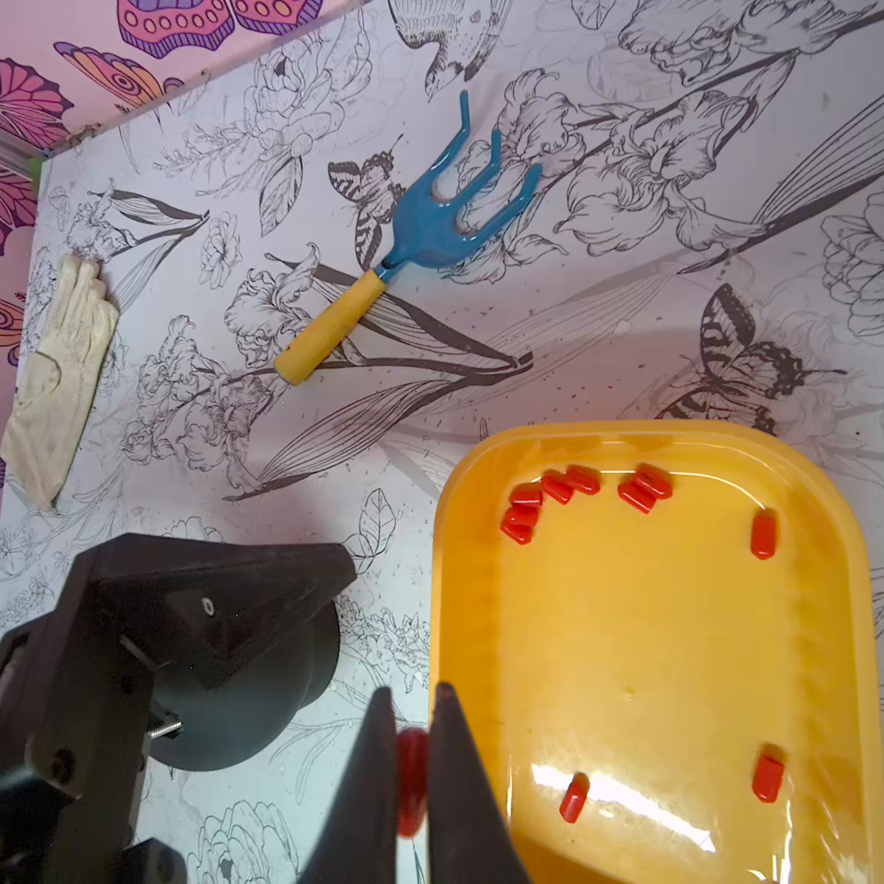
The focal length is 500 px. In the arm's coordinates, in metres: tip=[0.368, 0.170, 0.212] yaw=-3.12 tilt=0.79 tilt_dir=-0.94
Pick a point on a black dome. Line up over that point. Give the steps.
Black dome: at (244, 713)
Where the gripper would land: (601, 590)
Error right in the image ≈ -0.175 m
Error up in the image ≈ -0.065 m
Image right, in the arm's axes = (cos(yaw), sin(yaw)) = (cos(-3.12), sin(-3.12)) = (-1.000, -0.022)
Image up, in the arm's axes = (-sin(yaw), cos(yaw)) = (0.022, -1.000)
Move = error right · image right + error up · image up = -0.175 · (-1.000, -0.022) + (-0.065) · (0.022, -1.000) = (0.174, 0.069) m
New position = tip + move = (0.368, 0.170) + (0.174, 0.069) = (0.542, 0.239) m
Distance to move = √(0.174² + 0.069²) = 0.187 m
Lined up before the move (within 0.02 m)? 0.187 ≥ 0.02, so no
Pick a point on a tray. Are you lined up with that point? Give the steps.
Tray: at (674, 434)
Where the gripper would land: (601, 590)
Error right in the image ≈ 0.042 m
Error up in the image ≈ 0.067 m
Image right, in the arm's axes = (cos(yaw), sin(yaw)) = (cos(-3.12), sin(-3.12)) = (-1.000, -0.022)
Image up, in the arm's axes = (-sin(yaw), cos(yaw)) = (0.022, -1.000)
Move = error right · image right + error up · image up = 0.042 · (-1.000, -0.022) + 0.067 · (0.022, -1.000) = (-0.041, -0.068) m
New position = tip + move = (0.368, 0.170) + (-0.041, -0.068) = (0.327, 0.102) m
Distance to move = √((-0.041)² + (-0.068)²) = 0.079 m
Lined up (within 0.02 m)? 0.079 ≥ 0.02, so no
